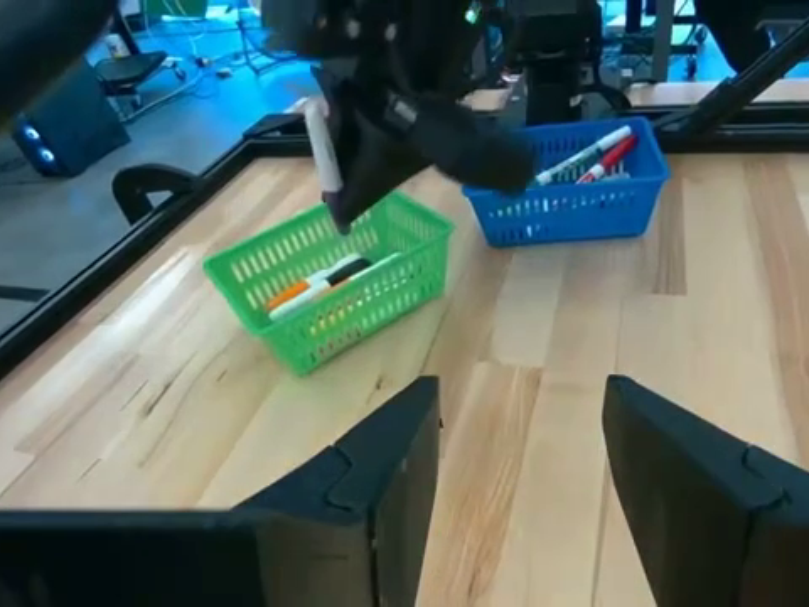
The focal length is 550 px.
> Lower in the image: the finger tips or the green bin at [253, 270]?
the finger tips
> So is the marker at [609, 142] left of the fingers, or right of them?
right
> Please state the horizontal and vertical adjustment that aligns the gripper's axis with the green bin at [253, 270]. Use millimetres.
178 mm left, 57 mm down
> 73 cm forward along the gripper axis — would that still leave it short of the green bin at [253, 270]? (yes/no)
no
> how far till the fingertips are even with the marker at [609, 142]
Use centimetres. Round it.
~38 cm
